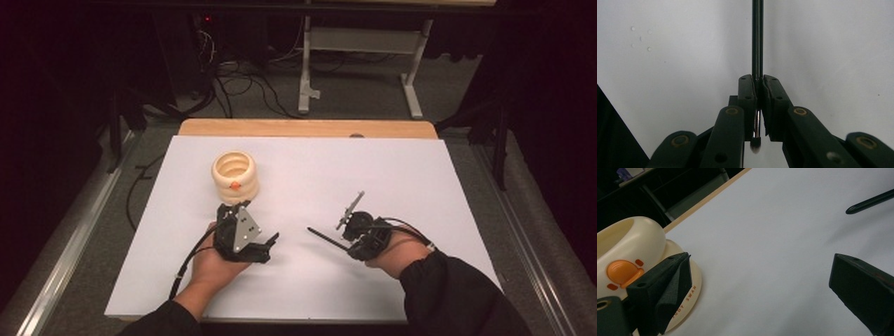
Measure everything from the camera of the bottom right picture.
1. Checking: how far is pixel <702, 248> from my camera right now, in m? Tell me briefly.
Pixel <702, 248> lies at roughly 0.248 metres from the camera.
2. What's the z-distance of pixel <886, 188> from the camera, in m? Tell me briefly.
From the lens, pixel <886, 188> is about 0.191 metres away.
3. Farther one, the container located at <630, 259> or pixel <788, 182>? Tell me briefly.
Of the two, the container located at <630, 259> and pixel <788, 182>, the farther is pixel <788, 182>.
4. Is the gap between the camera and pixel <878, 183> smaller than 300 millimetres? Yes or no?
yes
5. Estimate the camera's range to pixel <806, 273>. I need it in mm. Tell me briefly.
Seen from the camera, pixel <806, 273> lies at a depth of 151 millimetres.
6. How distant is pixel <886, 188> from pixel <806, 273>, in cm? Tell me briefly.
distance from pixel <806, 273> to pixel <886, 188> is roughly 16.0 centimetres
